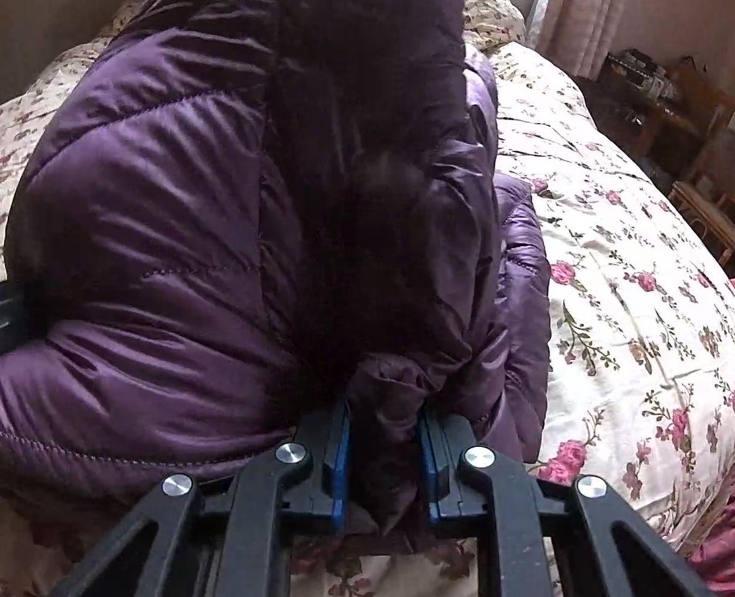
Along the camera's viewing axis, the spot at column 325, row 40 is 0.092m out.
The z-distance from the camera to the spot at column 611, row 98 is 1.146m.
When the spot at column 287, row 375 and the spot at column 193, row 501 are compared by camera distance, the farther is the spot at column 287, row 375.
